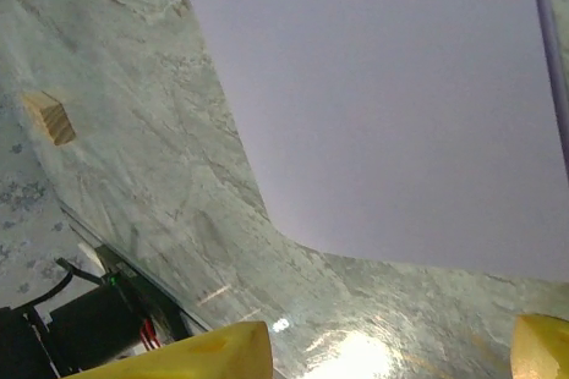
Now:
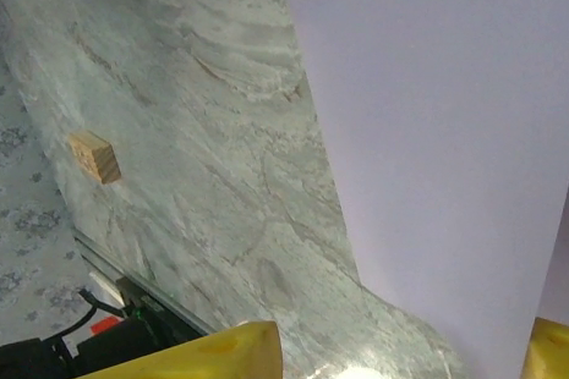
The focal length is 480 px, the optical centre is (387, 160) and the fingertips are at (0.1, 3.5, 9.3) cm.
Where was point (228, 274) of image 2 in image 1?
[174, 231]
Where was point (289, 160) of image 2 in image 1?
[194, 90]
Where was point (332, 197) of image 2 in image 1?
[235, 128]
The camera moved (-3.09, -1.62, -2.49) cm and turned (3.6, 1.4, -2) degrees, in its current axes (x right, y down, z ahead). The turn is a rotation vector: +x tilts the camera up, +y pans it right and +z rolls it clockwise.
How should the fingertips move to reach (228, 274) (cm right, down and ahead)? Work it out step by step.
In image 1: (174, 231)
Lens distortion: small
With the camera's turn undone = (174, 231) rotated by (-3.6, -1.4, 2) degrees = (154, 255)
Shift in x = 154 - 228 = -74 px
Pixels from centre = 154 - 387 = -233 px
Depth = (focal length * move right - pixels from centre * move ahead) / shift = (480 * (-3.09) - (-233) * (-2.49)) / (-74) = (-1483.2 - 580.17) / (-74) = -2063.37 / (-74) = 27.9 cm
Right of the camera = (x - centre x) * depth / focal length = (228 - 387) * 27.9 / 480 = -9.2 cm
Down from the camera = (y - centre y) * depth / focal length = (274 - 160) * 27.9 / 480 = 6.6 cm
Offset = (right, down, depth) - fingertips = (-9.2, 6.6, 27.9) - (0.1, 3.5, 9.3) = (-9.3, 3.1, 18.6) cm
Between the fingers? no
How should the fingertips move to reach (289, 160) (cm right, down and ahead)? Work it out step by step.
In image 1: (194, 90)
Lens distortion: small
With the camera's turn undone = (194, 90) rotated by (-3.6, -1.4, 2) degrees = (184, 113)
Shift in x = 184 - 289 = -105 px
Pixels from centre = 184 - 387 = -203 px
Depth = (focal length * move right - pixels from centre * move ahead) / shift = (480 * (-3.09) - (-203) * (-2.49)) / (-105) = (-1483.2 - 505.47) / (-105) = -1988.67 / (-105) = 18.9 cm
Right of the camera = (x - centre x) * depth / focal length = (289 - 387) * 18.9 / 480 = -3.9 cm
Down from the camera = (y - centre y) * depth / focal length = (160 - 160) * 18.9 / 480 = 0.0 cm
Offset = (right, down, depth) - fingertips = (-3.9, 0.0, 18.9) - (0.1, 3.5, 9.3) = (-4.0, -3.5, 9.6) cm
Between the fingers? no
